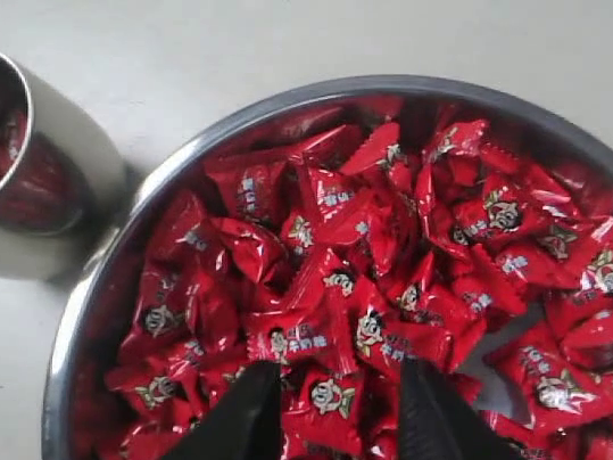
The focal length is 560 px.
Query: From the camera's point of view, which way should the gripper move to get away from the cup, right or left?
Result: Right
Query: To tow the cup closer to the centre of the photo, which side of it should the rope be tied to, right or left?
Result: Right
